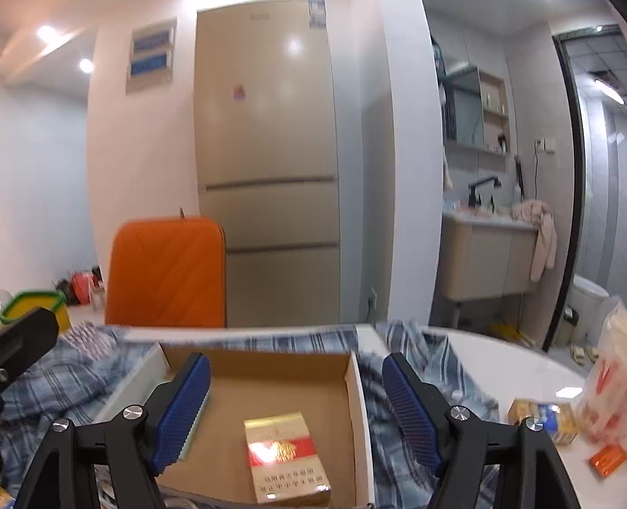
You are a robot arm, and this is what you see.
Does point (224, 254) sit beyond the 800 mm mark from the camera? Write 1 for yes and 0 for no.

0

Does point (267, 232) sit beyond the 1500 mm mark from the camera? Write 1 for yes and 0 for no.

0

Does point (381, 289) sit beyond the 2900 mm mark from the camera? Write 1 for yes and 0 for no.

0

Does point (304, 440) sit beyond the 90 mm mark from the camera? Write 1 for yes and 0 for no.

1

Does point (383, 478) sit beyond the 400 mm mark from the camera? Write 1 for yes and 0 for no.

0

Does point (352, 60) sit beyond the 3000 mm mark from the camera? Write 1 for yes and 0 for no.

0

